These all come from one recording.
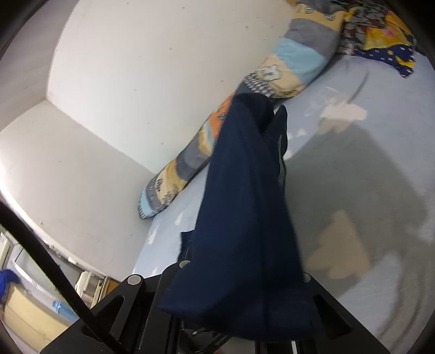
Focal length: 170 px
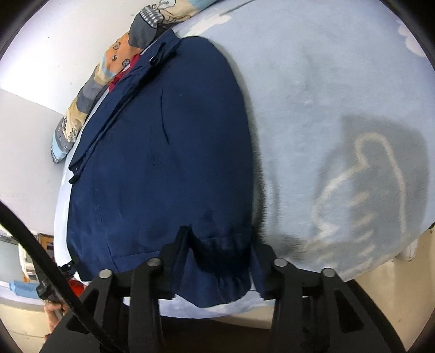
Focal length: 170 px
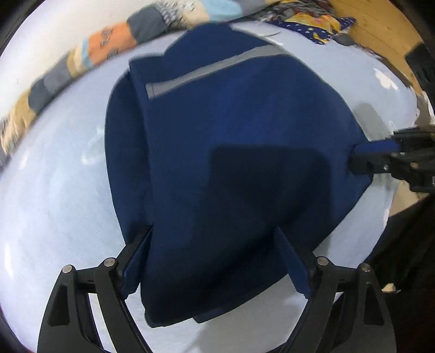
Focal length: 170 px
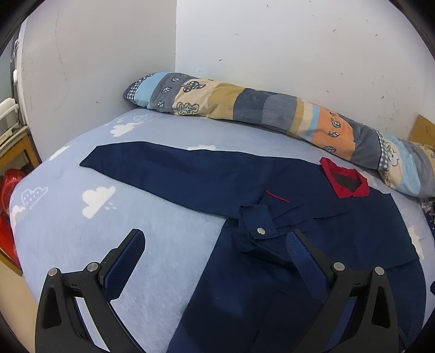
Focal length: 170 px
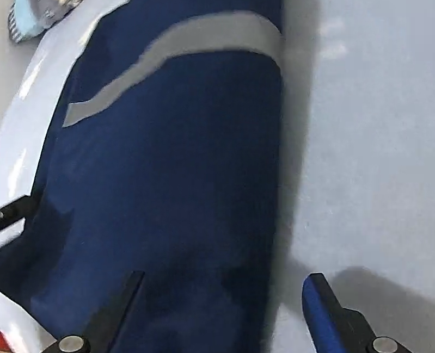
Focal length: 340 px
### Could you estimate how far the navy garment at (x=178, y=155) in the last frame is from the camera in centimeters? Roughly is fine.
about 14 centimeters

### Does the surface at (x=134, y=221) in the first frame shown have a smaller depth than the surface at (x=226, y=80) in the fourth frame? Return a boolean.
false

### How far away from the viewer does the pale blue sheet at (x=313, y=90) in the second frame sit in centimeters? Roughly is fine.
about 9 centimeters

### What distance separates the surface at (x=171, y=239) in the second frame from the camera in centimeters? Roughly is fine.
about 13 centimeters

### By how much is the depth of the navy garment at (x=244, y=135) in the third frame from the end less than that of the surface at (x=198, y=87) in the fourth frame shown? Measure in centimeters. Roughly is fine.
52 centimeters

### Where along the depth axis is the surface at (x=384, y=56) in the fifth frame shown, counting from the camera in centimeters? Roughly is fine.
about 15 centimeters

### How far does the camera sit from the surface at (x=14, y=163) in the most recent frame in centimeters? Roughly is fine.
about 52 centimeters

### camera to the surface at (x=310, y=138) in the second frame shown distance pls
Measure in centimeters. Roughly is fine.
about 9 centimeters

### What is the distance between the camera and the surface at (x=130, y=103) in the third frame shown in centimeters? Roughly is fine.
about 15 centimeters

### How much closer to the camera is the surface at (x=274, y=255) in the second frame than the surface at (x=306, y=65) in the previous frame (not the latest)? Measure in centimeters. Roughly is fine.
65 centimeters

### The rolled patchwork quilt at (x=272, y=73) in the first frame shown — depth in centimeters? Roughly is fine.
about 49 centimeters

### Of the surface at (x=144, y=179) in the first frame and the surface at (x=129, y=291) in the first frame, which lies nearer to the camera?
the surface at (x=129, y=291) in the first frame

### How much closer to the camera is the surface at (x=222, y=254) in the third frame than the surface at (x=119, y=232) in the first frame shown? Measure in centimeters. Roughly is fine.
100 centimeters

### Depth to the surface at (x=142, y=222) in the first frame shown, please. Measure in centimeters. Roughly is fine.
about 128 centimeters

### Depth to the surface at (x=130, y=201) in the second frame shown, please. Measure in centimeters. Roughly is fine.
about 17 centimeters

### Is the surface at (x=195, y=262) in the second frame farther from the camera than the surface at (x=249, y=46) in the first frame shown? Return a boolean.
false

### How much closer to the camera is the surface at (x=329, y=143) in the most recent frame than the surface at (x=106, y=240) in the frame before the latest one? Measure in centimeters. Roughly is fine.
7 centimeters

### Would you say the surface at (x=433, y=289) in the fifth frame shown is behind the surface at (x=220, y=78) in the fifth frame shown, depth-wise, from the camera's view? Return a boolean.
false

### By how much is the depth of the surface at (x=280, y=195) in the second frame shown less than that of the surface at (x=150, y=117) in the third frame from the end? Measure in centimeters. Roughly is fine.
4 centimeters

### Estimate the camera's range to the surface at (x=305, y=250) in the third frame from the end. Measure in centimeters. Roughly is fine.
about 8 centimeters

